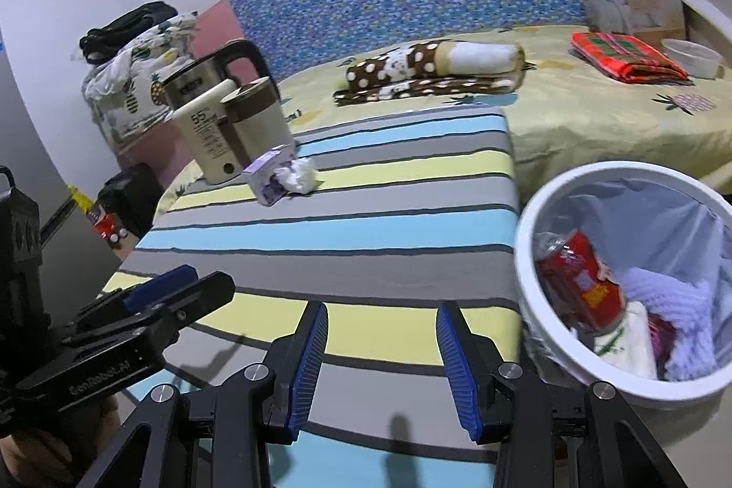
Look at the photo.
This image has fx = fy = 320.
Reading the image from its top edge downward, does the red can located at (x=569, y=264) come after the white tissue located at (x=297, y=178)?
Answer: yes
Asked which side of the red can located at (x=569, y=264) the white tissue located at (x=297, y=178) is on, which answer would be the truth, right or left?
Answer: left
Does the red can located at (x=569, y=264) miss out on being the less distant of it and the white tissue located at (x=297, y=178) from the lens?
Answer: no
In Hebrew reading order, which of the red can located at (x=569, y=264) or the white tissue located at (x=297, y=178) would be read first?
Answer: the red can
